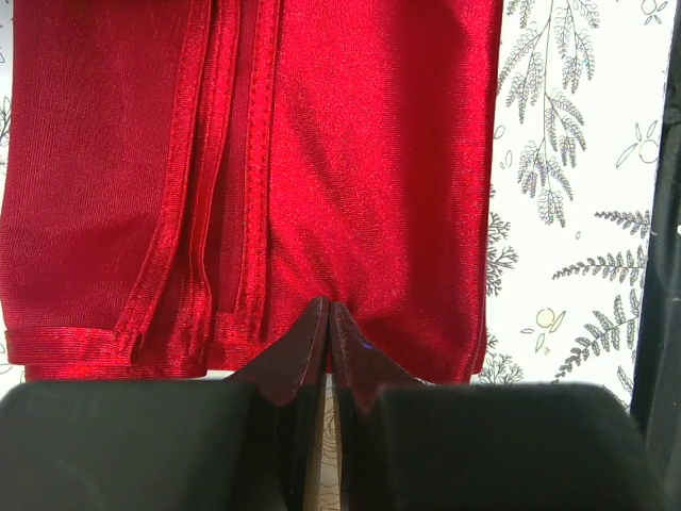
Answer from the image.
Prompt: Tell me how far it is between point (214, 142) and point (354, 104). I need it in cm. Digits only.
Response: 4.9

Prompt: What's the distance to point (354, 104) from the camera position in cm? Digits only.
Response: 14.1

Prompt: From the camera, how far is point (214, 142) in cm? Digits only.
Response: 14.1

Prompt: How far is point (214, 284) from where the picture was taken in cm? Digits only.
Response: 14.3

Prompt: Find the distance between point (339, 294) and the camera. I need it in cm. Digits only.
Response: 14.4

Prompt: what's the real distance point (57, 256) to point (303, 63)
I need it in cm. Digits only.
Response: 10.6

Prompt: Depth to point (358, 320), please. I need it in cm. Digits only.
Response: 14.3

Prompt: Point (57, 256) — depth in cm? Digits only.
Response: 13.9

